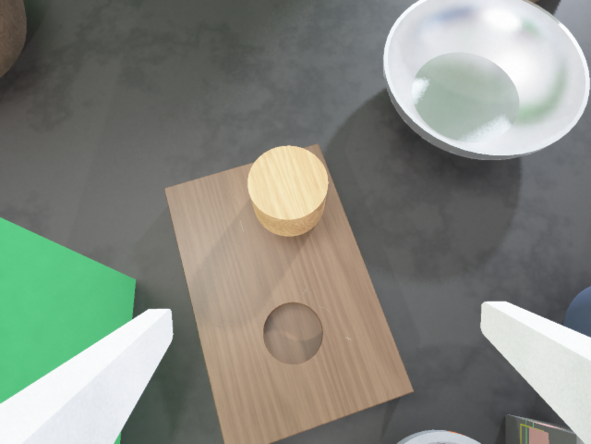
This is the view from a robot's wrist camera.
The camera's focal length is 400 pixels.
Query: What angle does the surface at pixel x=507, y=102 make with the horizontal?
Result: 0°
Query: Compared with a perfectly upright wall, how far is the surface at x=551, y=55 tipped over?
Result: 32°
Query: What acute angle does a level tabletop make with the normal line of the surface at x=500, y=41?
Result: 49°
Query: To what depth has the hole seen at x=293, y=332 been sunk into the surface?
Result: 8 mm
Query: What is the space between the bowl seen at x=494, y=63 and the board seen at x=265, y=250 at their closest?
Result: 50 mm
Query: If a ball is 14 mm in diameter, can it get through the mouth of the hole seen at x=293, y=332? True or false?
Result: true
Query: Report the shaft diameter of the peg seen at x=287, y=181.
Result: 41 mm
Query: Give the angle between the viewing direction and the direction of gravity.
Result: 18°
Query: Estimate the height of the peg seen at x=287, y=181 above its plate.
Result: 29 mm
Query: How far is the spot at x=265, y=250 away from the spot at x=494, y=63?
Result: 202 mm
